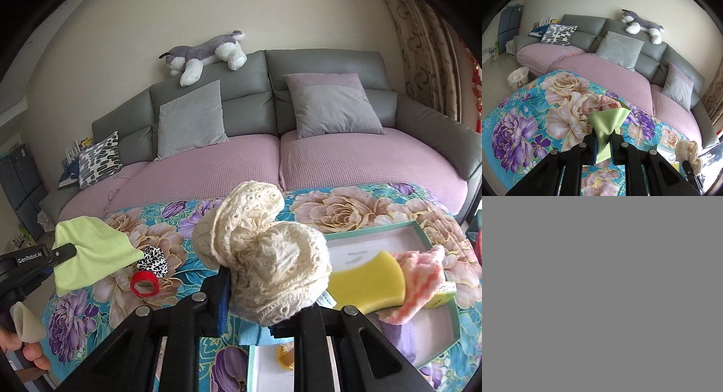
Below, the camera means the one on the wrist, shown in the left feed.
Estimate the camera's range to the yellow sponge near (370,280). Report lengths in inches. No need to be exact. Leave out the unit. 7
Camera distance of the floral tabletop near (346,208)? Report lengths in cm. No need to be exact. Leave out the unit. 33
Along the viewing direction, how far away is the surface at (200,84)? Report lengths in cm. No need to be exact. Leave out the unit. 83
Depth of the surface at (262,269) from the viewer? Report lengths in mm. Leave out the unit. 83
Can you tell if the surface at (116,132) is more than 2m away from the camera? no
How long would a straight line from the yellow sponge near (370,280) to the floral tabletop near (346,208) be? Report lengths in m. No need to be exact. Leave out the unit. 0.19
